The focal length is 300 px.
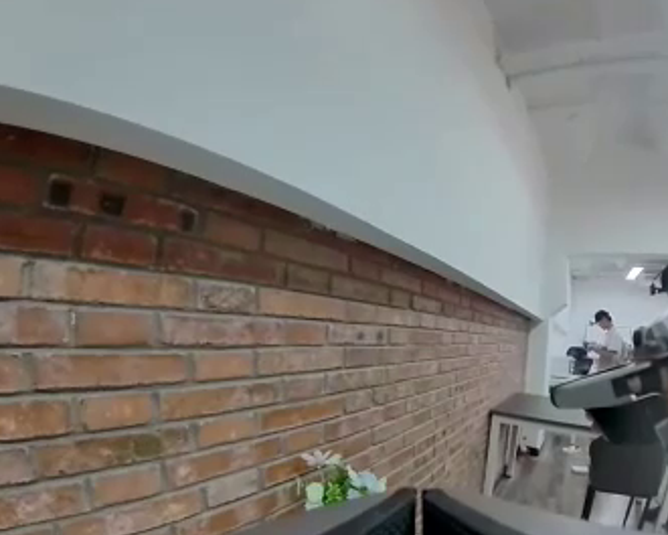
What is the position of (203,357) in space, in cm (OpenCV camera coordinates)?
(-22.6, 14.3, 50.3)

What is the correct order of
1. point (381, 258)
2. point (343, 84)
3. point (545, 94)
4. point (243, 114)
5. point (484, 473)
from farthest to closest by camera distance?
point (545, 94)
point (484, 473)
point (381, 258)
point (343, 84)
point (243, 114)

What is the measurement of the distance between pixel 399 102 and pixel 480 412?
1.591 meters

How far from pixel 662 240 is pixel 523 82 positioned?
6.928ft

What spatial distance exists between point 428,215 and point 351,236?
0.748 ft

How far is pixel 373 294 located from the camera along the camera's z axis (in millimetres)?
842

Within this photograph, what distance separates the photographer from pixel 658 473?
72.5 centimetres

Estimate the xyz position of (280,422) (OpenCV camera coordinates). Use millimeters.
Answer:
(-122, 311, 585)

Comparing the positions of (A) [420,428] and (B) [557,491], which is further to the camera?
(B) [557,491]

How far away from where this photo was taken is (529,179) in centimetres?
203.3

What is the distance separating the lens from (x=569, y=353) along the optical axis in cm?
324.2

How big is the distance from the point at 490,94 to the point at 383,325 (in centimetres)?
130.7

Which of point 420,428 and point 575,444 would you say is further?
point 575,444

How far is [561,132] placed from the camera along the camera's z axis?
2.358m

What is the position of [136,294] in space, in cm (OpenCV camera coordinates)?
(-29.8, 2.9, 44.6)

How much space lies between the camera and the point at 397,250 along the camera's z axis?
0.791 metres

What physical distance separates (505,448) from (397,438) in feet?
5.846

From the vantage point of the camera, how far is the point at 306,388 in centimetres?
64.7

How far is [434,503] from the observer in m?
0.075

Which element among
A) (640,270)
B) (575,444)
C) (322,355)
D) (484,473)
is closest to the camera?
(322,355)

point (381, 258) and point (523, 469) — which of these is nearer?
point (381, 258)

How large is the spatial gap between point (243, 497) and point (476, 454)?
150.2cm

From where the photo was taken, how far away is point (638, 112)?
5.941 ft
